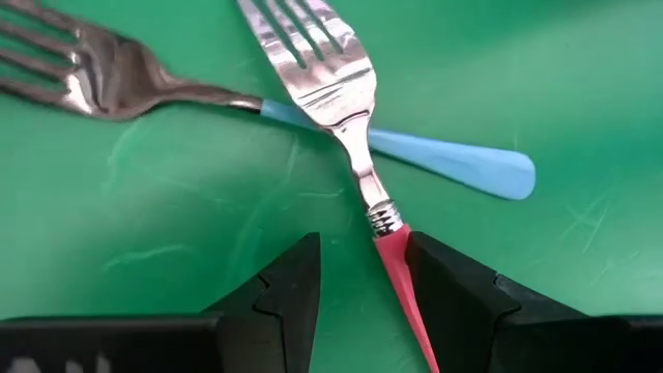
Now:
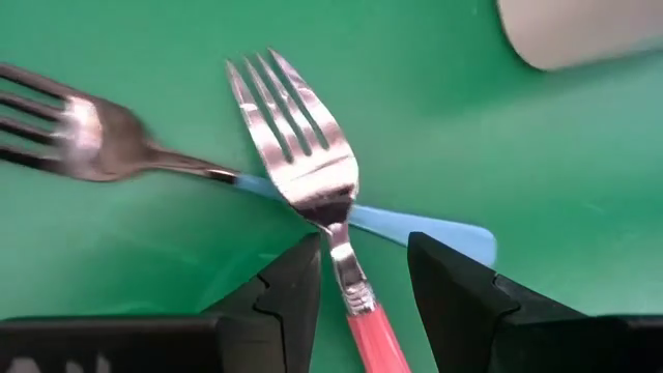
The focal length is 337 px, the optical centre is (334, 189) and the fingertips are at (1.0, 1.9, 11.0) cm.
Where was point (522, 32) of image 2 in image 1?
out of view
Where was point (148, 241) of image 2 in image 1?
[173, 182]
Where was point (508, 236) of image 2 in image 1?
[546, 164]
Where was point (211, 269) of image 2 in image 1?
[244, 207]
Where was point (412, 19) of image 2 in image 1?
out of view
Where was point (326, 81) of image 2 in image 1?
out of view
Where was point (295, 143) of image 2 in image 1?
[313, 60]
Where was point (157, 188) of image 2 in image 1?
[178, 123]
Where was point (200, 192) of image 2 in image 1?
[222, 124]
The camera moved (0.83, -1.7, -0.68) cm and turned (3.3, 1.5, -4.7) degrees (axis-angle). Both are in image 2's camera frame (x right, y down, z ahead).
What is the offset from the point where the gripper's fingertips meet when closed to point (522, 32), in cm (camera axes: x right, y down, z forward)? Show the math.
Match in image 1: out of view, so can't triangulate
Depth ≈ 14.4 cm
Right of the camera = (x − centre x) × depth ÷ focal length = (522 − 334) × 14.4 ÷ 337 = 8.0 cm
Down from the camera = (y − centre y) × depth ÷ focal length = (32 − 189) × 14.4 ÷ 337 = -6.7 cm
From the fingertips = (right, down, depth) − fingertips = (8.0, -6.7, 14.4) − (1.0, 1.9, 11.0) = (7.0, -8.6, 3.4) cm
If I closed now, would that point be between the fingertips? no
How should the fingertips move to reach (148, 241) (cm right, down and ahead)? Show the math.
Match in image 1: (173, 182)
Lens distortion: small
Corrected for the turn = (173, 182) rotated by (-3.3, -1.5, 4.7) degrees = (162, 188)
Shift in y = 188 − 241 = -53 px
Pixels from centre = 188 − 189 = -1 px
Depth = (focal length × move down − pixels from centre × move ahead) ÷ shift = (337 × (-1.7) − (-1) × (-0.68)) ÷ (-53) = (-572.9 − 0.68) ÷ (-53) = -573.58 ÷ (-53) = 10.8 cm
Right of the camera = (x − centre x) × depth ÷ focal length = (148 − 334) × 10.8 ÷ 337 = -6.0 cm
Down from the camera = (y − centre y) × depth ÷ focal length = (241 − 189) × 10.8 ÷ 337 = 1.7 cm
From the fingertips = (right, down, depth) − fingertips = (-6.0, 1.7, 10.8) − (1.0, 1.9, 11.0) = (-7.0, -0.2, -0.2) cm
If I closed now, would that point be between the fingertips? no
